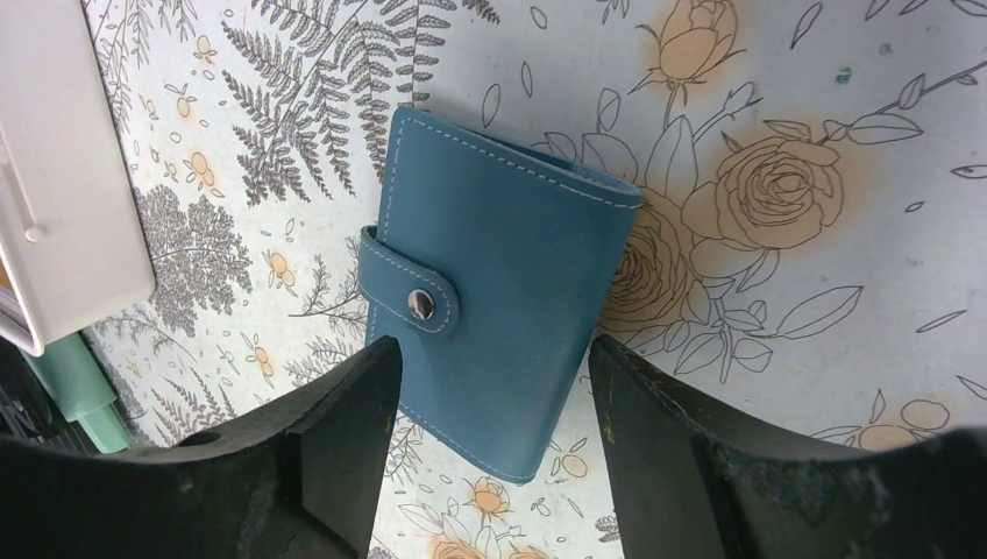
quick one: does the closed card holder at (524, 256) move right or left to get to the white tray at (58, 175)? left
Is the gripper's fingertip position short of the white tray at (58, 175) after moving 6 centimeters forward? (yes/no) yes
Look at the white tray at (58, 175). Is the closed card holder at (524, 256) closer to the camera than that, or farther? closer
